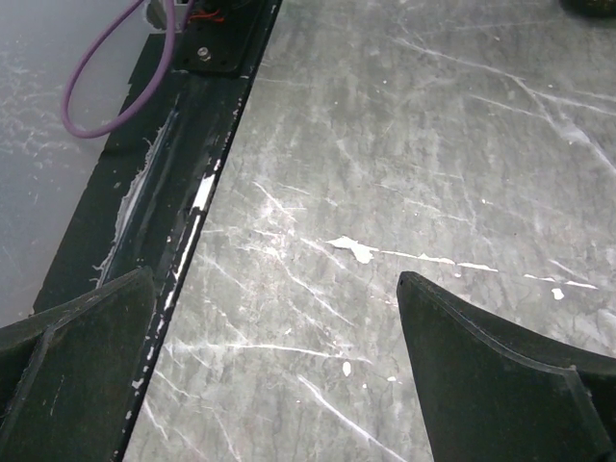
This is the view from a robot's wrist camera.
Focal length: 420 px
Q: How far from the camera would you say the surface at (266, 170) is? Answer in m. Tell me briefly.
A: It's roughly 0.342 meters from the lens.
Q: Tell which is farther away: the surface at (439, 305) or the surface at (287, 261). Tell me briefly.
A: The surface at (287, 261), by depth.
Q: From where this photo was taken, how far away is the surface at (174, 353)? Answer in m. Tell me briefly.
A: It's roughly 0.297 meters from the lens.
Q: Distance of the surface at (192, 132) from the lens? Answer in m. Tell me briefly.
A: Somewhere near 0.368 meters.
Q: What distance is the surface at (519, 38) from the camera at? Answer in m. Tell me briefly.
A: Estimated at 0.349 meters.
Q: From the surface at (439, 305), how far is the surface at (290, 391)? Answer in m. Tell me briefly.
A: They're about 0.193 meters apart.
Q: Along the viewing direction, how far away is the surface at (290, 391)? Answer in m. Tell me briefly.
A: Close to 0.275 meters.
